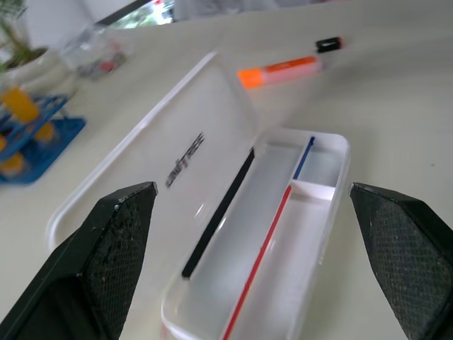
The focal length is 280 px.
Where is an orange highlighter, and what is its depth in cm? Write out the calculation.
Pixel: (252, 78)
Endpoints: (278, 64), (281, 81)
Size in the image = √((281 - 278)² + (81 - 64)²) = 17 px
True size ≈ 2.4 cm
Distance = focal length × true size / size in the image = 280 × 2.4 / 17 = 39.5 cm
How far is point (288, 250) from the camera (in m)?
0.210
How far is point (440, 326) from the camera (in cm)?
6.1
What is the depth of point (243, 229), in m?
0.231
